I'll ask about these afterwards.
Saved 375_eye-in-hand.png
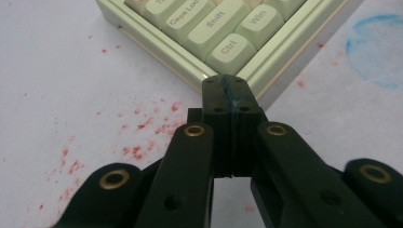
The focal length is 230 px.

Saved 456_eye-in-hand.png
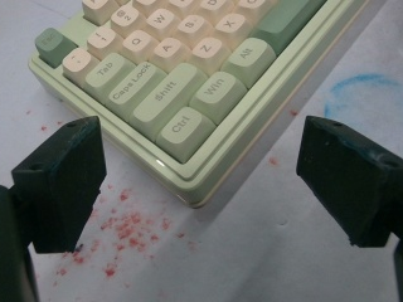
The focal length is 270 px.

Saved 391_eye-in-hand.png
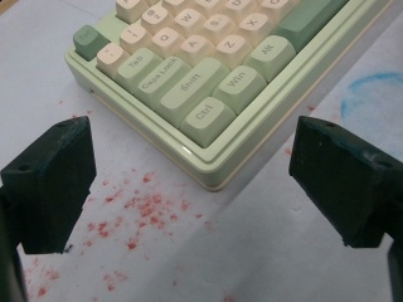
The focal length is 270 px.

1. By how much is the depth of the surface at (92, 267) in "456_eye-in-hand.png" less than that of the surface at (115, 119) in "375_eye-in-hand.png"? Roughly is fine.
3 cm
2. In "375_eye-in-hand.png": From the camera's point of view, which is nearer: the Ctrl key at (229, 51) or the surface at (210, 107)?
The surface at (210, 107)
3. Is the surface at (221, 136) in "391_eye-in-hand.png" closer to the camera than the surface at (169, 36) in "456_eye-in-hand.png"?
Yes
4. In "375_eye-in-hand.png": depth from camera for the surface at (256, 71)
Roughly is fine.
About 12 cm
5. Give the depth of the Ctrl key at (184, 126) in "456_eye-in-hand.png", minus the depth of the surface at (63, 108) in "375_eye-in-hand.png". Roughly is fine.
-5 cm
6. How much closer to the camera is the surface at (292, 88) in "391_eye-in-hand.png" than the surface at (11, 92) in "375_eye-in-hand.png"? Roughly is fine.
6 cm
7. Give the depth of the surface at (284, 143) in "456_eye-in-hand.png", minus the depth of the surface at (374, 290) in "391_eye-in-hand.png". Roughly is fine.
3 cm
